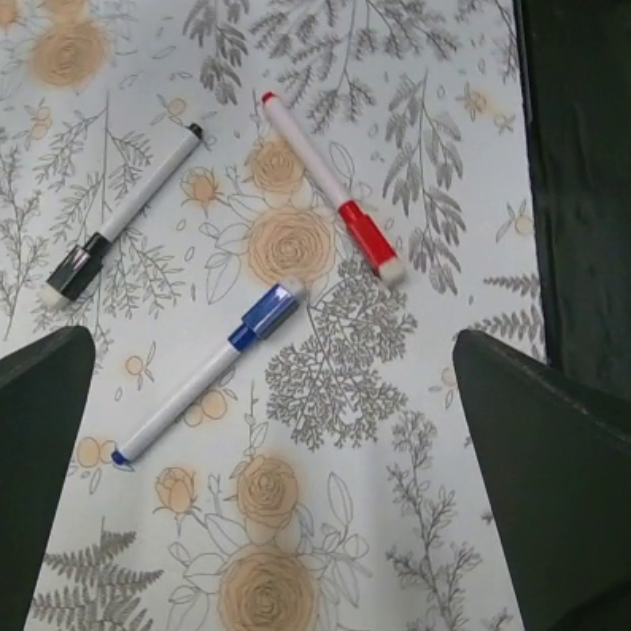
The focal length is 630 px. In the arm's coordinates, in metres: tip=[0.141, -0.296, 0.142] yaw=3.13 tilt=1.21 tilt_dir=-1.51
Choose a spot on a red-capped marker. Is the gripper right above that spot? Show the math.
Red-capped marker: pixel (363, 229)
Spot straight below the gripper: (327, 402)
Offset right in the image: about 0.018 m
Offset up in the image: about 0.071 m
Image right, in the arm's axes = (cos(yaw), sin(yaw)) = (cos(3.13), sin(3.13)) = (-1.000, 0.012)
Image up, in the arm's axes = (-sin(yaw), cos(yaw)) = (-0.012, -1.000)
Move = offset right * image right + offset up * image up = 0.018 * (-1.000, 0.012) + 0.071 * (-0.012, -1.000) = (-0.019, -0.071) m
Target = tip + move = (0.141, -0.296) + (-0.019, -0.071) = (0.122, -0.367) m
Length of the move = sqrt((-0.019)^2 + (-0.071)^2) = 0.073 m
Lined up (within 0.02 m)? 0.073 >= 0.02, so no
